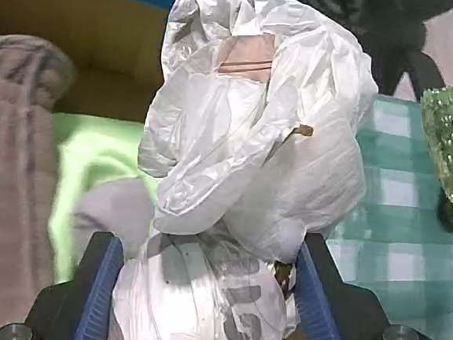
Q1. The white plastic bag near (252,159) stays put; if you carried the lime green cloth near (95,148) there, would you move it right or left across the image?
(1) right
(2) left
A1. 1

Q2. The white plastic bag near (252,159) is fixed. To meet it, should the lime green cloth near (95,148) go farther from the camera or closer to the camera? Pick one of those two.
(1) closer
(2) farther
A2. 1

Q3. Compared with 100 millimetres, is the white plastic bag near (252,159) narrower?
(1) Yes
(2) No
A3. 1

